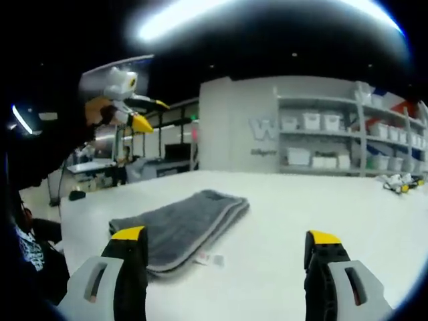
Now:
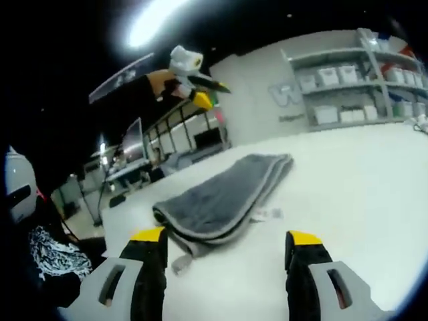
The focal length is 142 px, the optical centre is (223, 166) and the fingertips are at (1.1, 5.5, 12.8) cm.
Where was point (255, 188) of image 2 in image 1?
[205, 232]
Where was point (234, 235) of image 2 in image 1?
[177, 272]
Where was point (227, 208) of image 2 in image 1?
[174, 246]
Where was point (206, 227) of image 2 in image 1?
[152, 260]
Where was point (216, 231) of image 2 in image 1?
[161, 265]
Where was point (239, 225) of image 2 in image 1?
[183, 264]
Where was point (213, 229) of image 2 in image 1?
[159, 264]
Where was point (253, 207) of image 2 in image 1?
[198, 250]
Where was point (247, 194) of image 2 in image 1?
[195, 237]
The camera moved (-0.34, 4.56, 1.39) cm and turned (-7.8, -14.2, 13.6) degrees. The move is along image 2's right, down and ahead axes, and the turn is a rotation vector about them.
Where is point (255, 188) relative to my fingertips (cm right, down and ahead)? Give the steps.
In image 1: (205, 232)
Lens distortion: too large to triangulate
Depth by eye ≈ 23.1 cm
Right of the camera ≈ 5.3 cm
Down from the camera ≈ 3.7 cm
From the fingertips = (right, down, depth) - fingertips = (5.3, 3.7, 23.1) - (1.1, 5.5, 12.8) = (4.2, -1.8, 10.3) cm
Would the fingertips close on that exact spot? no
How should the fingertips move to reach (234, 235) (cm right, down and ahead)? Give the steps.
In image 1: (177, 272)
Lens distortion: too large to triangulate
Depth by eye ≈ 15.8 cm
Right of the camera ≈ 1.3 cm
Down from the camera ≈ 8.3 cm
From the fingertips = (right, down, depth) - fingertips = (1.3, 8.3, 15.8) - (1.1, 5.5, 12.8) = (0.2, 2.8, 3.0) cm
Would the fingertips close on that exact spot? no
